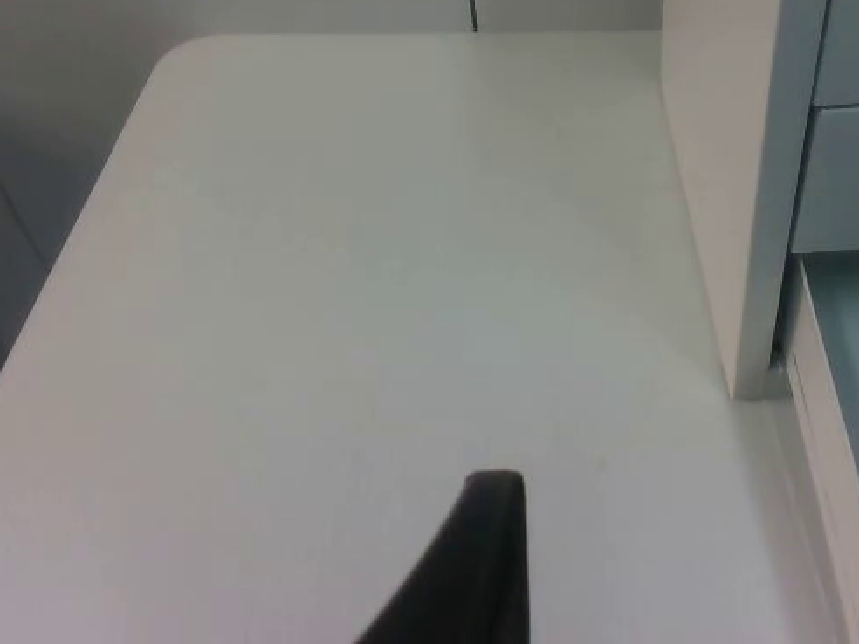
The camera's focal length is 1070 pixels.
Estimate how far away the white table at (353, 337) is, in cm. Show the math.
True size ≈ 35.3 cm
Edges: (21, 337), (711, 337)
Apparent size = 711 - 21 = 690 px
Distance from the camera = focal length · true size / apparent size = 1070 · 35.3 / 690 = 54.7 cm
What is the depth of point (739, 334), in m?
0.478
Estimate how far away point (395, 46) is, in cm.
74.0
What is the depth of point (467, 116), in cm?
68.0
